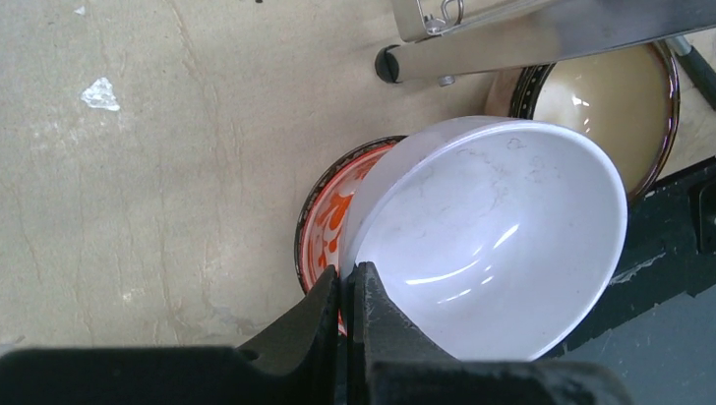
point (257,91) depth value (centimeters):
24.8
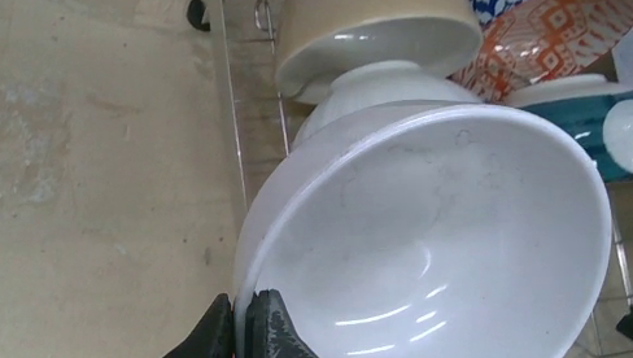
point (435,149) depth value (centimeters):
17.2
